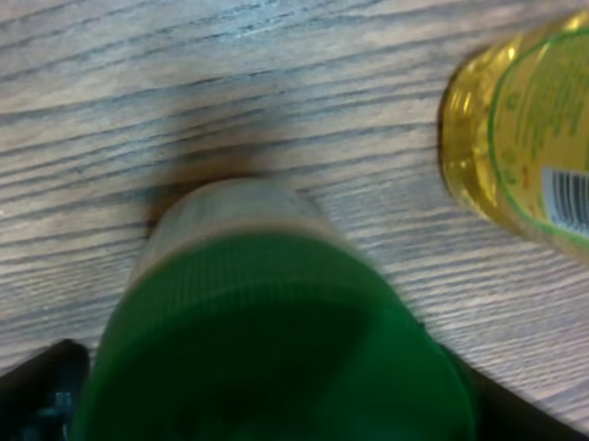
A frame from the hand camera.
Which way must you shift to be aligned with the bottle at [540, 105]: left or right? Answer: right
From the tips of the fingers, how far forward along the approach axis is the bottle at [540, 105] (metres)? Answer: 0.027
